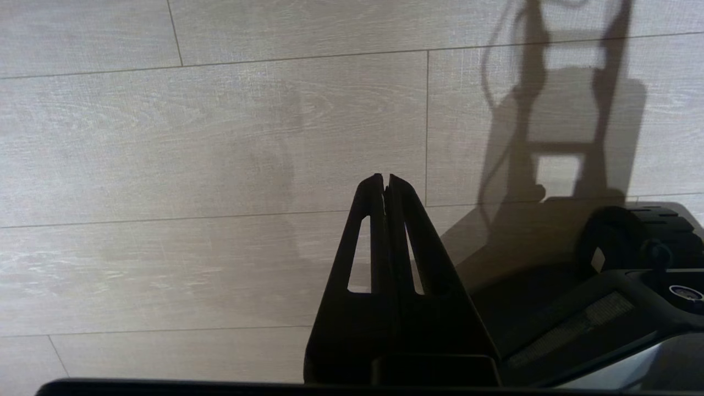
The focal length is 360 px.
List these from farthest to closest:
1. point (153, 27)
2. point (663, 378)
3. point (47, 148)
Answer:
point (47, 148)
point (153, 27)
point (663, 378)

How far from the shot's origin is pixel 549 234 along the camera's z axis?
1.640 feet

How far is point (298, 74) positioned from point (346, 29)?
0.074 metres

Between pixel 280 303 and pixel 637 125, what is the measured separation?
0.539m

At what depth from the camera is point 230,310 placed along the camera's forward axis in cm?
56.0

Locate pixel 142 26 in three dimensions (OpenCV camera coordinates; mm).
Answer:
(-240, -198, 404)

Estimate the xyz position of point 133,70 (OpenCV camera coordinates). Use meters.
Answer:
(-0.262, -0.156, 0.423)

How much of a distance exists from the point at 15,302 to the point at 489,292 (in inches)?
29.02

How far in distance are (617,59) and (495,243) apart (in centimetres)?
26.4

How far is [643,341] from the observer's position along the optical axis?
10.30 inches

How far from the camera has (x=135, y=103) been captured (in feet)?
1.438

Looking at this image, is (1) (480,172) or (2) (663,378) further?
(1) (480,172)

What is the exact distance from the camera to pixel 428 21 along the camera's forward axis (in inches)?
15.68

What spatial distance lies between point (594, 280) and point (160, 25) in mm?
526

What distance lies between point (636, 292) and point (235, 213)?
0.449 m

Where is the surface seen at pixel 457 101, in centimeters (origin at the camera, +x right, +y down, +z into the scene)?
(12.5, -12.0, 43.2)

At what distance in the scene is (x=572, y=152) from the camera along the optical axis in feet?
1.490

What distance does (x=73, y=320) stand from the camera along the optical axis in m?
0.576

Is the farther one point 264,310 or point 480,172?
point 264,310

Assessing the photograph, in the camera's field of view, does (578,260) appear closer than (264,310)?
Yes

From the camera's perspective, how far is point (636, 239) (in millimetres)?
392

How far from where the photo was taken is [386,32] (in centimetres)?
40.3

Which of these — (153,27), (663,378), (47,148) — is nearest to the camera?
(663,378)
